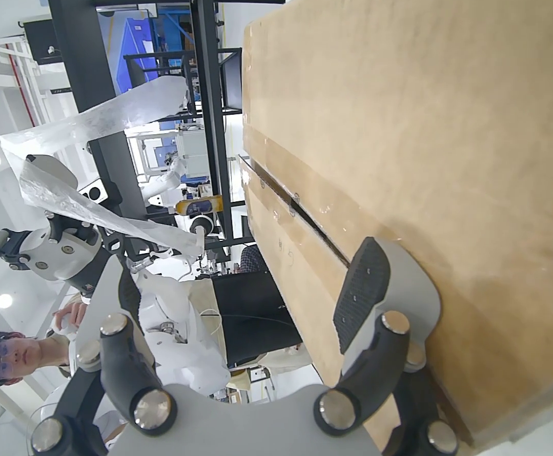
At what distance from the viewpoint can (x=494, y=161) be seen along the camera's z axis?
6.3 cm

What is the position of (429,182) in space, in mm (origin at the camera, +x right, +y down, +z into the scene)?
(48, -14, 79)

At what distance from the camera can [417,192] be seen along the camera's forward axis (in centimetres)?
8.4

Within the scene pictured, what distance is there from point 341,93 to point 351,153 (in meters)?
0.028

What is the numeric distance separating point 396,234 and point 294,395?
2.63 inches

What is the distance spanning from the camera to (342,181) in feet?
0.399

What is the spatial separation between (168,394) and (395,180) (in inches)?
3.75

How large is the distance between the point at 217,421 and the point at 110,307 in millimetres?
57

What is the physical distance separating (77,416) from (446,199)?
0.393 feet

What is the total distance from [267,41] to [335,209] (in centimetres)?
14.1

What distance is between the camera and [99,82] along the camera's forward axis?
656mm

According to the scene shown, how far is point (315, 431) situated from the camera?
0.174ft

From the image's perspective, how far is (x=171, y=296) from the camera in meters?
0.346

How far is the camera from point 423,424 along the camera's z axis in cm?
6.4

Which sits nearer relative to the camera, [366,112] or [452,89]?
[452,89]

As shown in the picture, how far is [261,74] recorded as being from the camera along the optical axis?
0.204 metres

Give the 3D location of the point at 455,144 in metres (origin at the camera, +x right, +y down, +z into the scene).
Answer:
(0.050, -0.023, 0.069)

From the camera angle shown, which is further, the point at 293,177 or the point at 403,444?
the point at 293,177

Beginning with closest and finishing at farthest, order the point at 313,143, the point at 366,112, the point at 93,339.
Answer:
the point at 93,339, the point at 366,112, the point at 313,143

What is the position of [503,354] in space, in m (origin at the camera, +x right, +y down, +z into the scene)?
(0.062, 0.035, 0.066)

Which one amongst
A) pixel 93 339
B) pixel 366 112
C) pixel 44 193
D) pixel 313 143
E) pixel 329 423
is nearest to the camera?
pixel 329 423

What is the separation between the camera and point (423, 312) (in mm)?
79

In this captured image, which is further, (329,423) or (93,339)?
(93,339)
